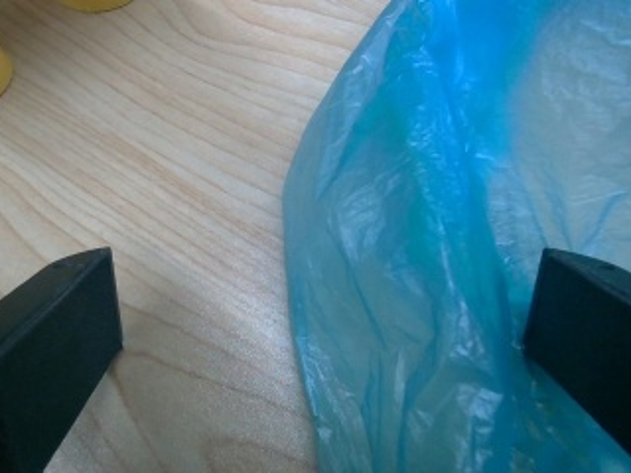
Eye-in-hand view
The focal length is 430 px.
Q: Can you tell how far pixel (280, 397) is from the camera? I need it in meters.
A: Roughly 0.094 m.
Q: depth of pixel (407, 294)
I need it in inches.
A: Roughly 3.9 in.
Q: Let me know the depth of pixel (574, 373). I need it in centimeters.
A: Roughly 7.6 cm.
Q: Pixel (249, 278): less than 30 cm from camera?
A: Yes.
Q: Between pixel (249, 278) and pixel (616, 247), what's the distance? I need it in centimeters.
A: Roughly 9.3 cm.
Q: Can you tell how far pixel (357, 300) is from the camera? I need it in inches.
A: Roughly 4.0 in.
